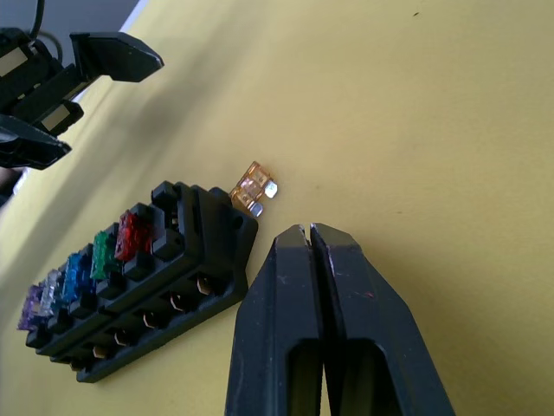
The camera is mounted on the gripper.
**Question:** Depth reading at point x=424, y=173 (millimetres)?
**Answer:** About 99 mm.

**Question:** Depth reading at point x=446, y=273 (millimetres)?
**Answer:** About 85 mm.

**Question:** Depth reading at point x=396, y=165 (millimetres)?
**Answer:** About 106 mm.

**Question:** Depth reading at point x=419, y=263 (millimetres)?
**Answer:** About 90 mm.

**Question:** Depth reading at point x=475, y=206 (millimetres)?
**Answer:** About 88 mm.

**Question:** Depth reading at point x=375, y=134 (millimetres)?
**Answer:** About 116 mm.

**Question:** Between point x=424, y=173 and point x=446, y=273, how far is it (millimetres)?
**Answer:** About 30 mm.

